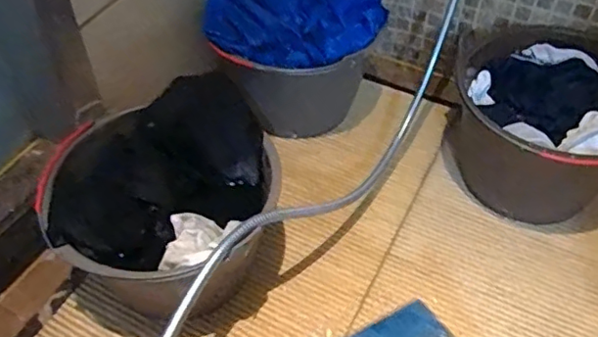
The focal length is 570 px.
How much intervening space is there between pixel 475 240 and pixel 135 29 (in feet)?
1.82

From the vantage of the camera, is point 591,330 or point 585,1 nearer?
point 591,330

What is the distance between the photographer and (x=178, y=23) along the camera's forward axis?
864mm

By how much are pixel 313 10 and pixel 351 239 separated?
1.126ft

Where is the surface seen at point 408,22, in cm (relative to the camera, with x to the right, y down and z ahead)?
(19.4, -25.9, 101.9)

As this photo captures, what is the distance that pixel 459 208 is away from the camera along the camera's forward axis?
851mm

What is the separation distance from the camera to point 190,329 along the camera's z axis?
2.325 feet

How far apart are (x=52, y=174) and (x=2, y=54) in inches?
5.60

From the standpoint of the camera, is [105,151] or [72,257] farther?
[105,151]

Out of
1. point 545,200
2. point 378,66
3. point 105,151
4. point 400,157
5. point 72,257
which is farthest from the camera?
point 378,66

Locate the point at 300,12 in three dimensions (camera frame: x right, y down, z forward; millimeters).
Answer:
(3, -232, 850)

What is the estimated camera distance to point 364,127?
961mm

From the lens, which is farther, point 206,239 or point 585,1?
point 585,1

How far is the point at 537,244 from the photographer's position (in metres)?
0.80

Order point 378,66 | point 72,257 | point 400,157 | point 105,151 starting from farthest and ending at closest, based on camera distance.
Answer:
point 378,66 → point 400,157 → point 105,151 → point 72,257

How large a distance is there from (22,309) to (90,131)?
0.830 feet

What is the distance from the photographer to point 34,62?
2.134ft

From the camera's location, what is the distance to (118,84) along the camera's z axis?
0.78 metres

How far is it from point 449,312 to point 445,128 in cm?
33.0

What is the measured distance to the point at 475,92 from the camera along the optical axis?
0.83m

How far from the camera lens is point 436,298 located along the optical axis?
759 millimetres

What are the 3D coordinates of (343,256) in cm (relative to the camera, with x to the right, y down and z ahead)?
(6.1, 12.2, 80.2)

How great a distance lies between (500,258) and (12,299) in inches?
25.51
